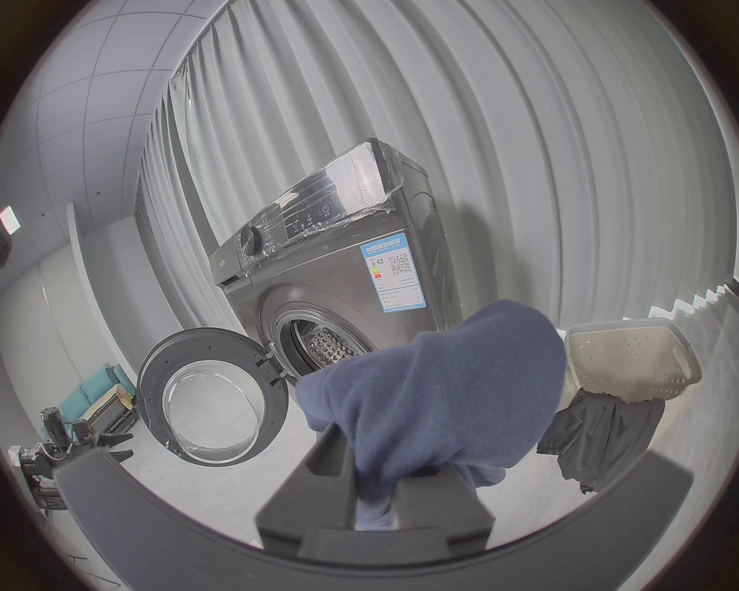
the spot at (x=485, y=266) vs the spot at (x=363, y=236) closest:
the spot at (x=363, y=236)
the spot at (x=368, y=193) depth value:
8.8 inches
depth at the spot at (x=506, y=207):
24.6 inches
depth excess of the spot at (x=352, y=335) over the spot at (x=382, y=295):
3.1 inches
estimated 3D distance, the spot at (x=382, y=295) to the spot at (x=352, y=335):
4.7 inches
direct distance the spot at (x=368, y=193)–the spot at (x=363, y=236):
2.2 inches
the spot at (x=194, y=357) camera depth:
15.6 inches
